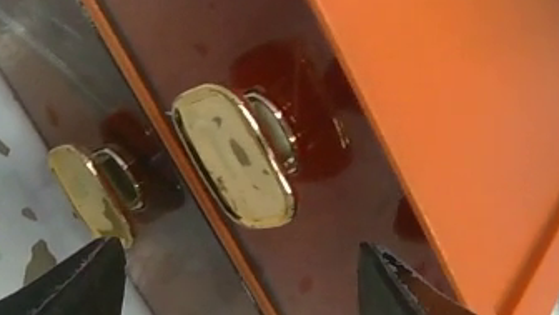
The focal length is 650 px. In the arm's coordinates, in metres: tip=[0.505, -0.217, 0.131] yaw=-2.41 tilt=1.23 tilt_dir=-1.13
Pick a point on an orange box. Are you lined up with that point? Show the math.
Orange box: at (373, 37)
Going straight down, the gripper lands at: (46, 283)
Error right in the picture ≈ 0.012 m
Error up in the picture ≈ 0.045 m
Picture right, in the arm's axes = (cos(yaw), sin(yaw)) = (cos(-2.41), sin(-2.41)) = (-0.744, -0.668)
Picture up, in the arm's axes = (-sin(yaw), cos(yaw)) = (0.668, -0.744)
Move = error right × picture right + error up × picture up = 0.012 × (-0.744, -0.668) + 0.045 × (0.668, -0.744) = (0.021, -0.041) m
Target = tip + move = (0.505, -0.217) + (0.021, -0.041) = (0.526, -0.258) m
Length of the move = √(0.021² + (-0.041)²) = 0.046 m
Lined up (within 0.02 m)? 0.046 ≥ 0.02, so no
